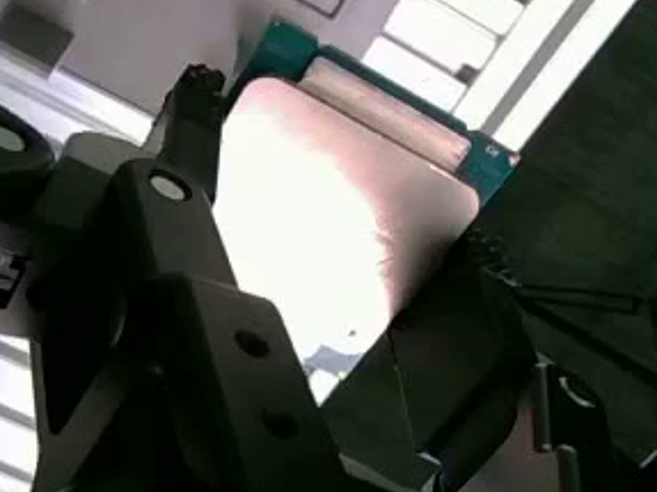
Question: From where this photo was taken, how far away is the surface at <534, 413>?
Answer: 11.5 centimetres.

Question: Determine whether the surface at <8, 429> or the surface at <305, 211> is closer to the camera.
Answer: The surface at <305, 211>.

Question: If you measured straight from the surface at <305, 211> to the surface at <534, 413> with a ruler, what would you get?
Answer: 4.8 centimetres.

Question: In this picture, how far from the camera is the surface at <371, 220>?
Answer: 14.5 centimetres.

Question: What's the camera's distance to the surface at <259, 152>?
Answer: 13.7 centimetres.

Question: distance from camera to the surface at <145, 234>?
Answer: 9.6 centimetres.

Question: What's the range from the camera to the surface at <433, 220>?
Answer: 14.6 centimetres.

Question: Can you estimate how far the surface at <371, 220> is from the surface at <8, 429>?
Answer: 40.1 centimetres.

